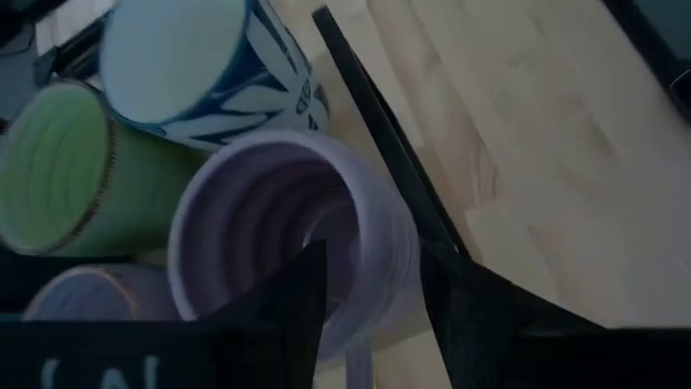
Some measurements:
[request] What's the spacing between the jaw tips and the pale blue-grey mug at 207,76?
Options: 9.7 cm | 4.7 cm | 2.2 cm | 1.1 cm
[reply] 9.7 cm
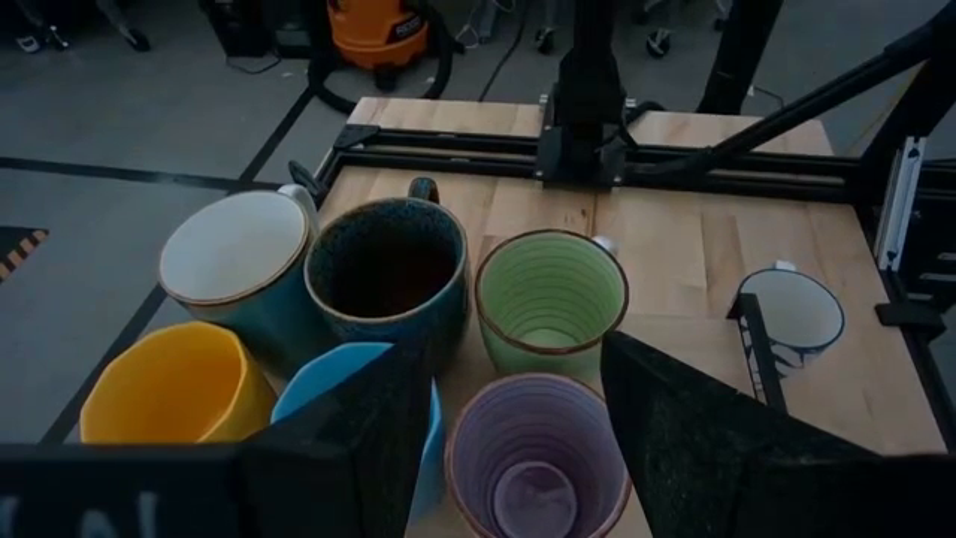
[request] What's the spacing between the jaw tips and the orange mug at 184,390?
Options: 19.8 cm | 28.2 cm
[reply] 28.2 cm
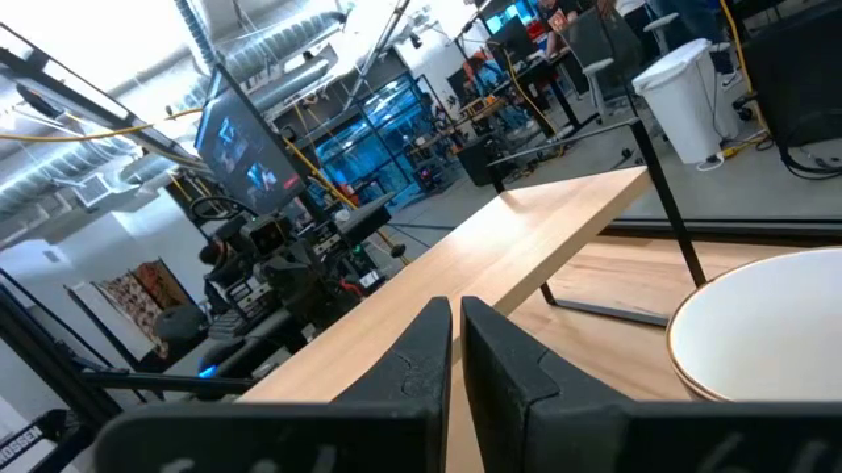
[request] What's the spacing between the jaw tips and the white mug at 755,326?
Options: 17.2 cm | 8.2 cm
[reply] 17.2 cm
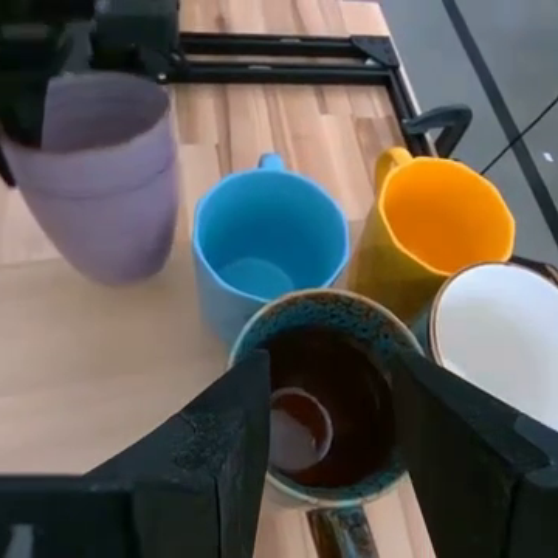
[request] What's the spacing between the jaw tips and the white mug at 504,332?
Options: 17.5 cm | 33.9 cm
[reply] 17.5 cm
